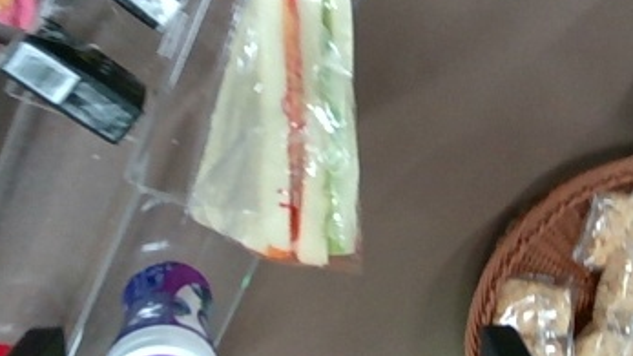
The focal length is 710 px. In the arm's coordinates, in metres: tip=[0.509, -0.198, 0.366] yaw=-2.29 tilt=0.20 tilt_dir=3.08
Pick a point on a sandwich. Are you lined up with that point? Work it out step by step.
Sandwich: pixel (276, 185)
Spot straight below the gripper: (257, 110)
Gap right in the image ≈ 0.005 m
Gap up in the image ≈ -0.024 m
Image right, in the arm's axes = (cos(yaw), sin(yaw)) = (cos(-2.29), sin(-2.29)) = (-0.659, -0.752)
Image up, in the arm's axes = (-sin(yaw), cos(yaw)) = (0.752, -0.659)
Move = gap right · image right + gap up · image up = 0.005 · (-0.659, -0.752) + (-0.024) · (0.752, -0.659) = (-0.021, 0.012) m
Target = tip + move = (0.509, -0.198) + (-0.021, 0.012) = (0.488, -0.186) m
Distance to move = √((-0.021)² + 0.012²) = 0.024 m
Lined up (within 0.02 m)? 0.024 ≥ 0.02, so no
